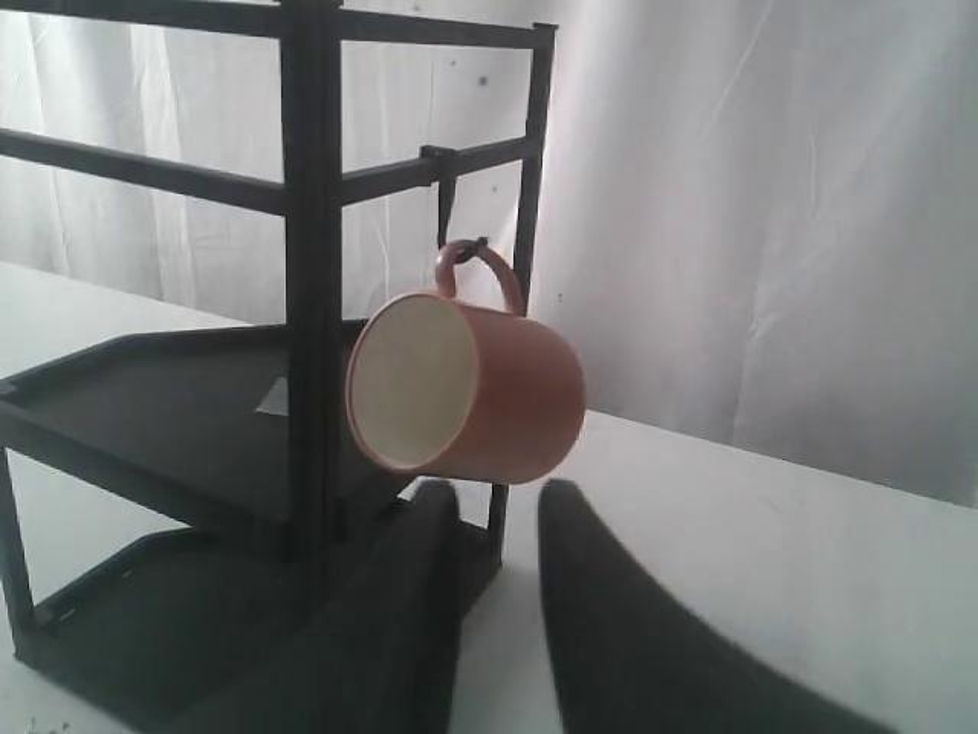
Considering only horizontal position, should the black rack at pixel (315,305) be moved right or left to be centred in the frame?
Answer:
right
Taking the black rack at pixel (315,305) as reference, does the pink mug at pixel (472,387) lie to the right or left of it in the picture?
Answer:
right
